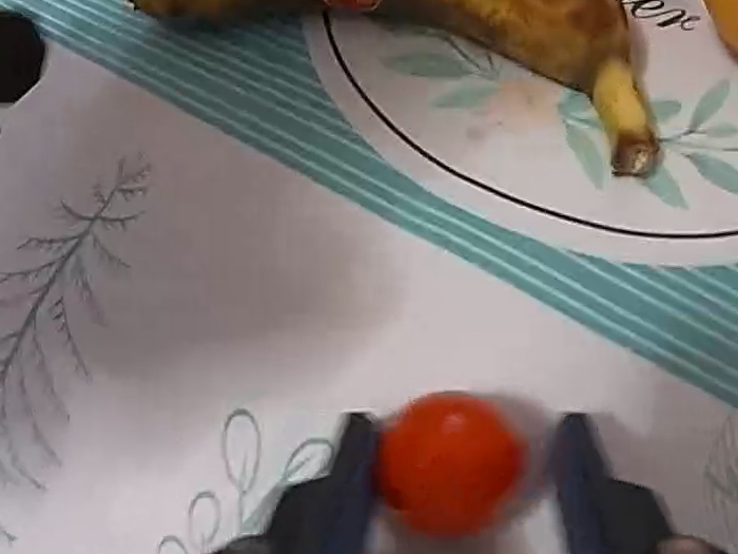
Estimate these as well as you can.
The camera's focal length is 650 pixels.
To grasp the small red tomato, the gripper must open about 26 mm.
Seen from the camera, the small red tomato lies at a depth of 103 mm.
